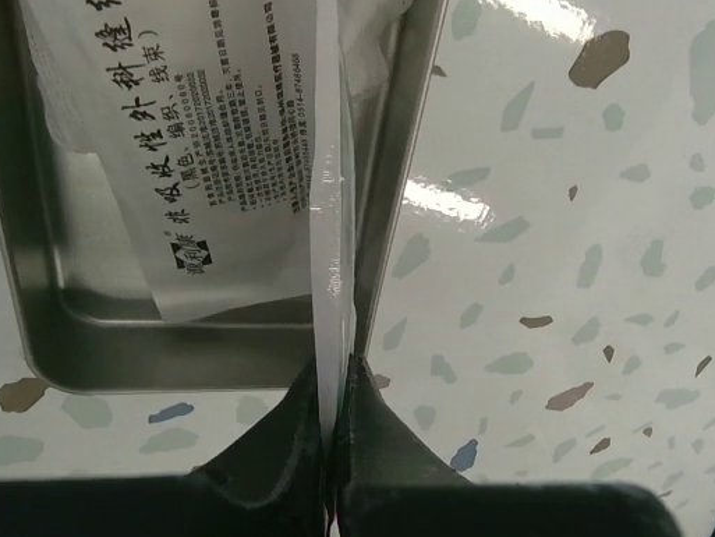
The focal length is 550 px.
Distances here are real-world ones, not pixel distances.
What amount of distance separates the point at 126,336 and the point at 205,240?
0.042 m

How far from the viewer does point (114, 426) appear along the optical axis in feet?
0.629

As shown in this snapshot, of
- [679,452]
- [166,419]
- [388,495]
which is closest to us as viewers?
[388,495]

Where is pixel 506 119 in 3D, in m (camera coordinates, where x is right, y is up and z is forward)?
(0.043, 0.043, 0.157)

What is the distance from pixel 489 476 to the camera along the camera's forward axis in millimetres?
257

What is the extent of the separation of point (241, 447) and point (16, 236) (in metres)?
0.083

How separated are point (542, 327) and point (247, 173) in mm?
130

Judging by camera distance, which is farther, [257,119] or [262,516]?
[257,119]

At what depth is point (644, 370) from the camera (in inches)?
9.29

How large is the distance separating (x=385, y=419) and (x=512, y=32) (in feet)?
0.352

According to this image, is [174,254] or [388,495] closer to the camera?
[388,495]

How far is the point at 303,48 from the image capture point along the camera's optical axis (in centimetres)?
12.1

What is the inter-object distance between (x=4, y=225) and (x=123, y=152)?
0.100 feet

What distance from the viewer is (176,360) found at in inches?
6.37

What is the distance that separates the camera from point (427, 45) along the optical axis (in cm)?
13.1

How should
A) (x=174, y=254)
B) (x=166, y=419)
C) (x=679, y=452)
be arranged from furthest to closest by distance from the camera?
1. (x=679, y=452)
2. (x=166, y=419)
3. (x=174, y=254)

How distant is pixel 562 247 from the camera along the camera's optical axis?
0.188 metres

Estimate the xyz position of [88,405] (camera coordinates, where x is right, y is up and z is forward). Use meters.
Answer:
(-0.091, -0.046, 0.184)

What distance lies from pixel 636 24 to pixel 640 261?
87 mm

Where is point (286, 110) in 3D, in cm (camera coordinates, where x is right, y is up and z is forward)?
(-1.7, 3.7, 13.0)

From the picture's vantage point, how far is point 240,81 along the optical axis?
12.3 cm

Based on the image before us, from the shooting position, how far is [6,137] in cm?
12.1

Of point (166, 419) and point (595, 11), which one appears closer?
point (595, 11)
